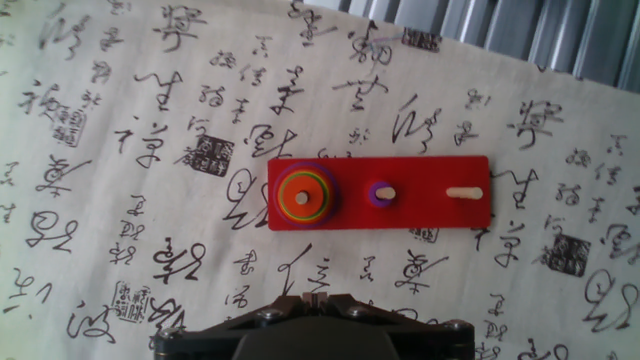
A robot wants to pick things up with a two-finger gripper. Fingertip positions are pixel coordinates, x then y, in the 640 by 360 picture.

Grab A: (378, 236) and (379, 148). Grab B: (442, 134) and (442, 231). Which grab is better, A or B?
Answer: A

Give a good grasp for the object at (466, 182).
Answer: [[376, 144], [377, 240]]

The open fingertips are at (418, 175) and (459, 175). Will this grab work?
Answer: No

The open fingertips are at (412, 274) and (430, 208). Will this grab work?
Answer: No

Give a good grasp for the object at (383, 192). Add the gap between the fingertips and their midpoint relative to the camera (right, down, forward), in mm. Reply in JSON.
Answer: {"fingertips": [[362, 193], [403, 194]], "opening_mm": 31, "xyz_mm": [45, 13, 340]}

